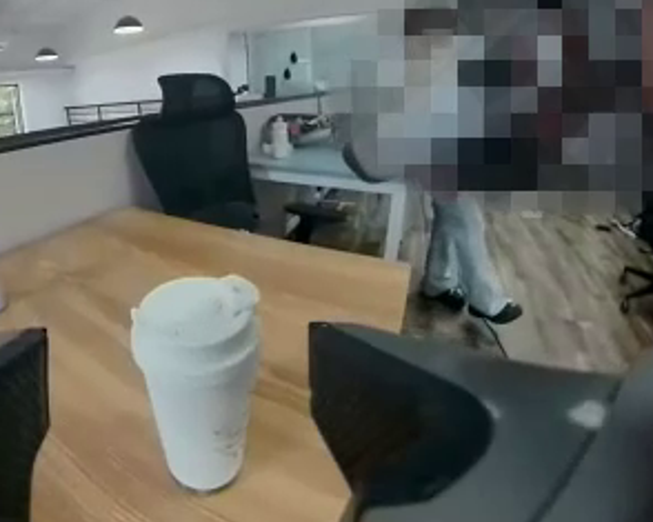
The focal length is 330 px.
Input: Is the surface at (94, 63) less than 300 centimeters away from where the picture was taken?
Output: no
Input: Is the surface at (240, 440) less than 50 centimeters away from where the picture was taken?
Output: yes
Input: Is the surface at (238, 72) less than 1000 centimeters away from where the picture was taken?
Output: yes
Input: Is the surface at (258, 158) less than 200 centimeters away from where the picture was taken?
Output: yes
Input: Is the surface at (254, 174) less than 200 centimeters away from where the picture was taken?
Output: yes
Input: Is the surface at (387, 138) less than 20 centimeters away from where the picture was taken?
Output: yes
